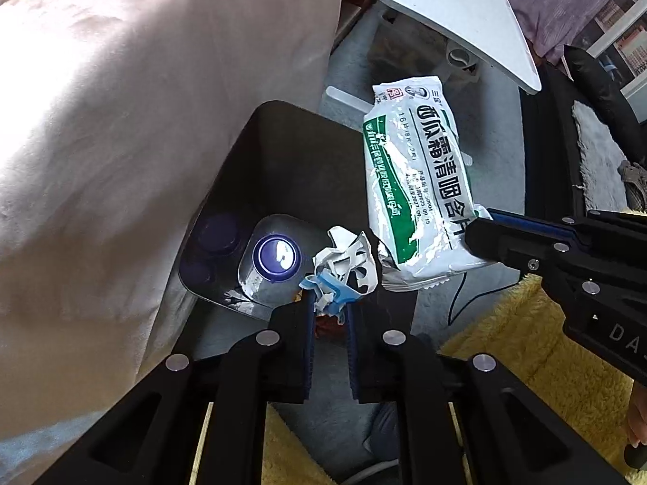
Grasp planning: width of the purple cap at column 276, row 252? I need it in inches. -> ~2.8 inches
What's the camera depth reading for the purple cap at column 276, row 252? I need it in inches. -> ~17.1 inches
